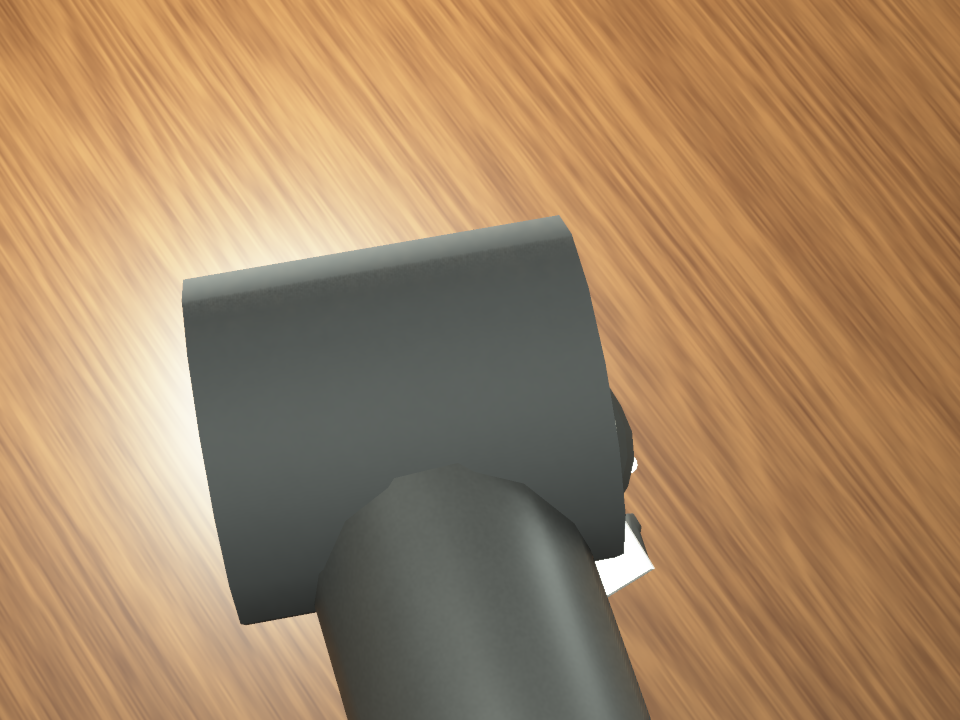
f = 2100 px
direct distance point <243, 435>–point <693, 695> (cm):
58.5
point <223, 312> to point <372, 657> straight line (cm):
6.2
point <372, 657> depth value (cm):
33.3
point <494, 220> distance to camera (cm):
97.3
